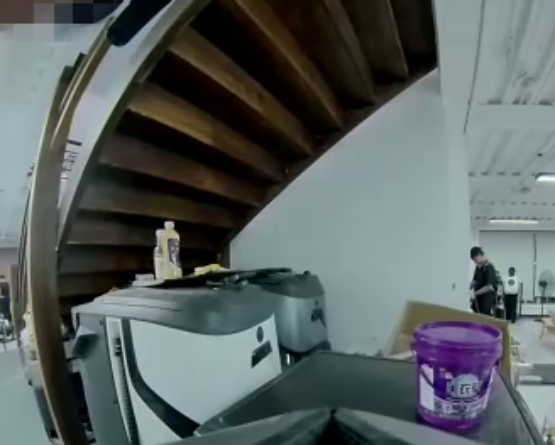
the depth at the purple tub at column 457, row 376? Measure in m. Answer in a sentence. It's 0.3m away.
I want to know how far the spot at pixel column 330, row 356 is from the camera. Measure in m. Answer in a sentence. The spot at pixel column 330, row 356 sits about 0.7m away.
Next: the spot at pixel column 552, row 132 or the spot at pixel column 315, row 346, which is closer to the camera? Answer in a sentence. It's the spot at pixel column 315, row 346.
